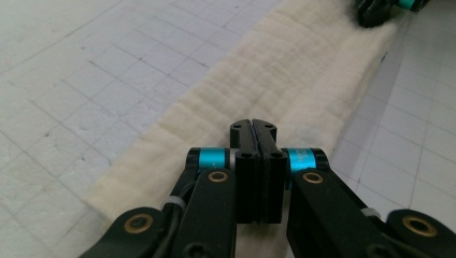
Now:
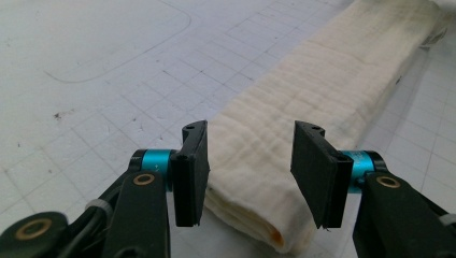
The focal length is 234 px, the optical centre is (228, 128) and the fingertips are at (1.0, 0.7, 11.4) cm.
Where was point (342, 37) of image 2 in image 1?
[320, 10]
